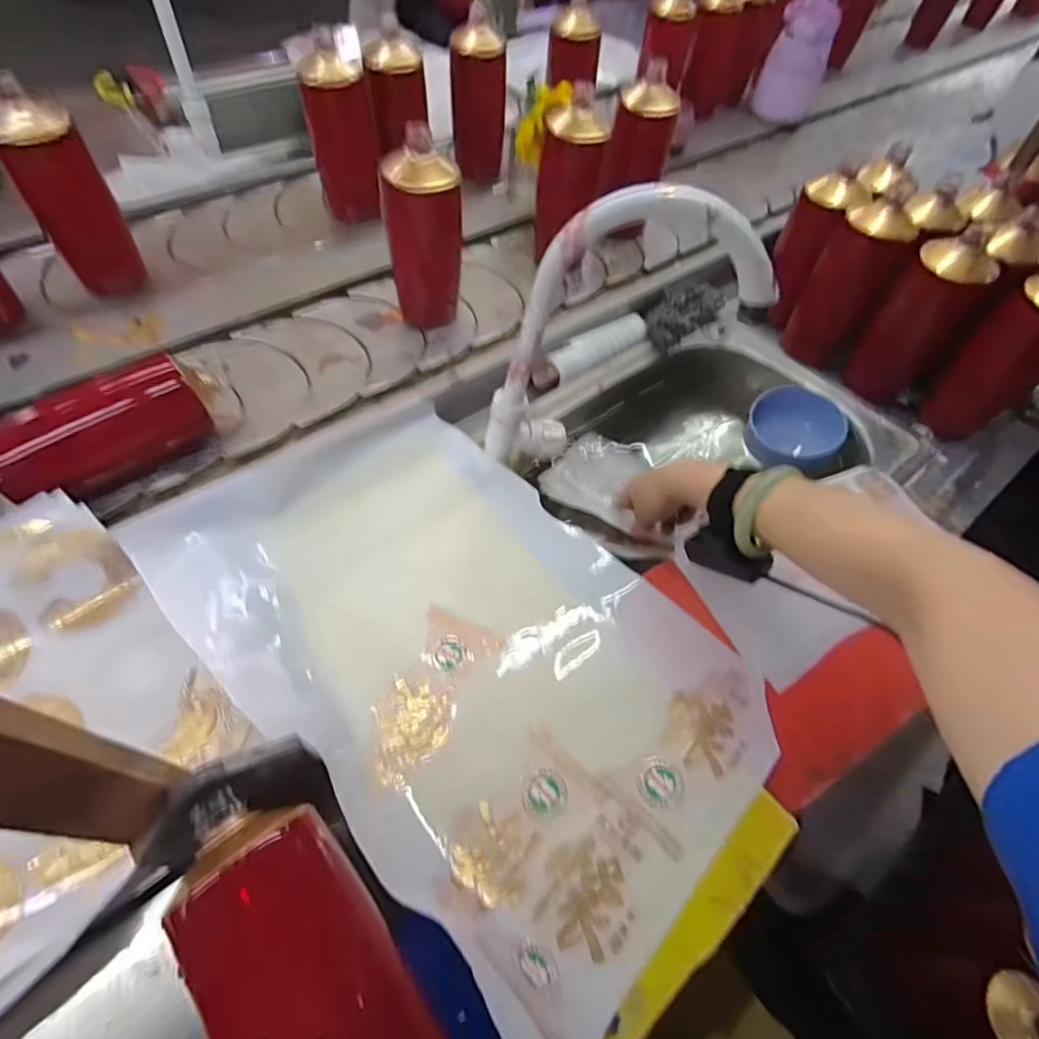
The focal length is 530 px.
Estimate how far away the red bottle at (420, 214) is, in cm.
58.8
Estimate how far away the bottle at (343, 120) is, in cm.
71.3
